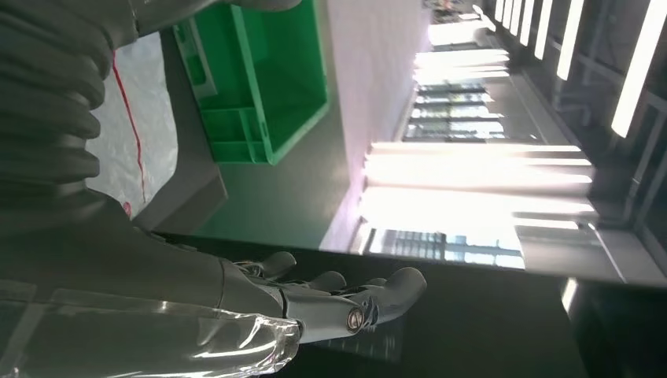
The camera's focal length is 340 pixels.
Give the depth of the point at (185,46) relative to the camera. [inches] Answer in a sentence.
The z-distance from the camera to the point at (185,46) is 17.4 in.

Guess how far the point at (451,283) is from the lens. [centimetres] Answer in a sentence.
The distance between the lens and the point at (451,283) is 25.6 cm.

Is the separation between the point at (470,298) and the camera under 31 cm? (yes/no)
Yes.

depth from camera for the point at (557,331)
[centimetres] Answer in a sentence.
The camera sees the point at (557,331) at a depth of 21.1 cm.

